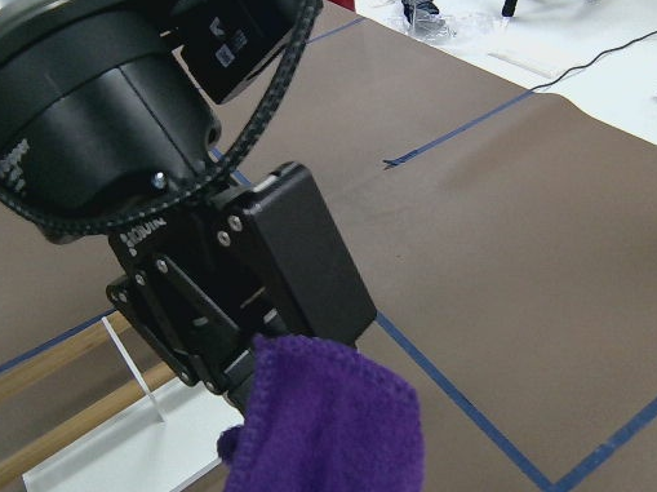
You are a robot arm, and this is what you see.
Can you measure the spot at pixel (x=373, y=9) to the towel at (x=325, y=464)?
54.3 inches
Camera-wise, the towel at (x=325, y=464) or the spot at pixel (x=257, y=123), which is closer?
the towel at (x=325, y=464)
Please identify which of the spot at pixel (x=427, y=9) and the spot at pixel (x=18, y=323) is nearest the camera.
the spot at pixel (x=18, y=323)
For the log: distance between the spot at pixel (x=427, y=9) and the spot at pixel (x=18, y=323)?
39.0 inches
Could you estimate how much farther the spot at pixel (x=373, y=9) is from the camera than the spot at pixel (x=168, y=446)?
34.4 inches
